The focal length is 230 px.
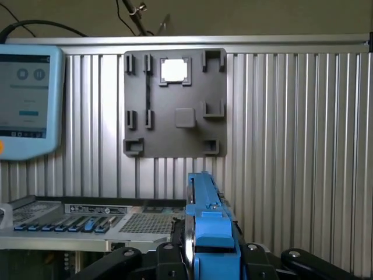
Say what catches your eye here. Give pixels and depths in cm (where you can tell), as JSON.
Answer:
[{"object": "disk", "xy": [207, 224], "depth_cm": 10.0}, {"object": "grey fixture", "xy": [175, 104]}]

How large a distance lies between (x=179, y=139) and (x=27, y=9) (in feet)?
4.995

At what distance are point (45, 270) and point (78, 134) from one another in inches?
10.35

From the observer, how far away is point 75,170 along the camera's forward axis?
482 millimetres

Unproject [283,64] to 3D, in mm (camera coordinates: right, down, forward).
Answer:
(194, -157, 457)

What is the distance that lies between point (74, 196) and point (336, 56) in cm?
60.8

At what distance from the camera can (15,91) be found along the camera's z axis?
45.2 centimetres

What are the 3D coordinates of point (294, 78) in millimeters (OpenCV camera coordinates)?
(216, -128, 457)

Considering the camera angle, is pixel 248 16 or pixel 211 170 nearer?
pixel 211 170

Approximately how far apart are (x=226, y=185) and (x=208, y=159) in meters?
0.064

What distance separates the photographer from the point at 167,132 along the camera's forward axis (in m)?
0.467

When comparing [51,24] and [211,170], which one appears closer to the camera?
[211,170]

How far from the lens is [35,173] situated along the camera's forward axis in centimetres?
48.6

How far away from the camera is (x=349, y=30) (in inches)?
49.81

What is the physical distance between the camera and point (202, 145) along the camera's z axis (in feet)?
1.520

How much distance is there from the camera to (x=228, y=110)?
0.464 metres

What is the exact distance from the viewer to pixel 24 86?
451mm

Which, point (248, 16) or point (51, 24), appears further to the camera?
point (248, 16)
